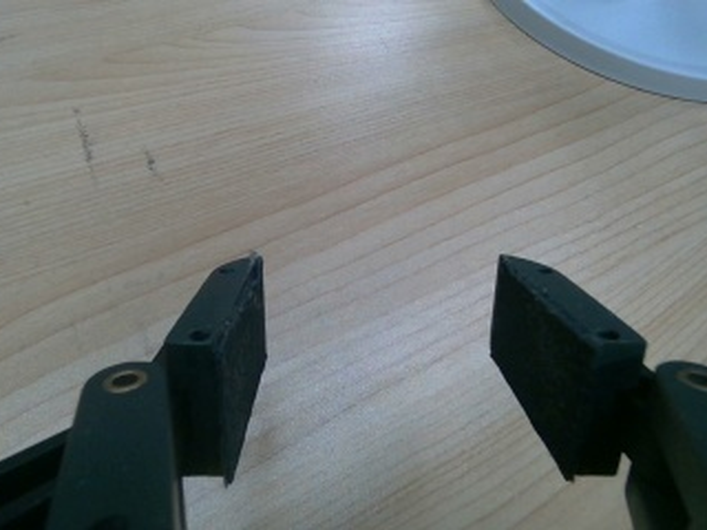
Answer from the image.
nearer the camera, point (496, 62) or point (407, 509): point (407, 509)
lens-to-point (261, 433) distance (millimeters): 137
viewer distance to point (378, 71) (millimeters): 219
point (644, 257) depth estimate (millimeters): 185
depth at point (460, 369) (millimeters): 154
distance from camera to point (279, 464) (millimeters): 134
